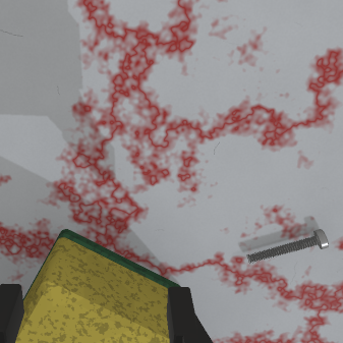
Operator: What lateral offset do the fingertips have to make up to be aligned with the bolt at column 292, row 246? Roughly is fine. Don't use digits.
Robot: Right three inches.
Operator: depth from camera for the bolt at column 292, row 246
Roughly is fine. Don't use digits.
Robot: Seven inches.
